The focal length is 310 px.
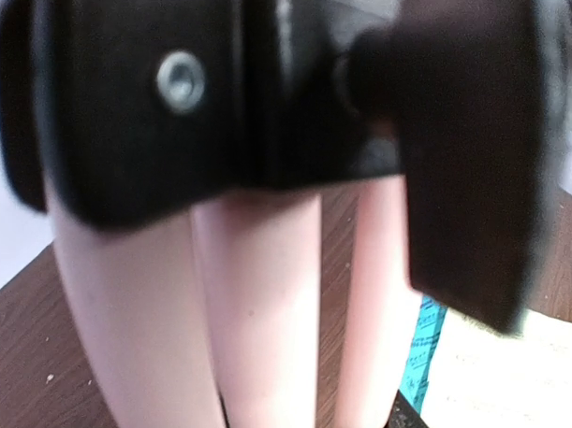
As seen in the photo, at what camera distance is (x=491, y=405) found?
0.732ft

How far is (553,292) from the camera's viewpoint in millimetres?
307

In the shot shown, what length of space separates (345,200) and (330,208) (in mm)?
26

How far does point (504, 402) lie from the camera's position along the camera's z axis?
222mm

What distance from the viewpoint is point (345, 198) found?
16.50 inches

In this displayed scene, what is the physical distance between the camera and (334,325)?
29.8cm

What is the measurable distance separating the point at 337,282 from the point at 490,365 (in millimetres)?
193

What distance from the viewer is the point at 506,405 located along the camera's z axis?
0.22 m

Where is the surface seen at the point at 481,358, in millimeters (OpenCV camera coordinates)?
(203, 149, 259)

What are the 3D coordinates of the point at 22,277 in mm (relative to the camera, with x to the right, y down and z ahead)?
(-365, 83, 324)

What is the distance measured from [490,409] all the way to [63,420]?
0.42 metres

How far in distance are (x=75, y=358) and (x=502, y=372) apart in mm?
452

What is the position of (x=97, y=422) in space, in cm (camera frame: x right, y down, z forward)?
(-18.3, 19.8, 21.8)

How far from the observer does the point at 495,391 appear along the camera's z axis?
232 mm

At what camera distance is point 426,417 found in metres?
0.23

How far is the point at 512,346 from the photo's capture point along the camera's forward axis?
0.863ft

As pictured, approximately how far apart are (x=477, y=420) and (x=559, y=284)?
242 millimetres
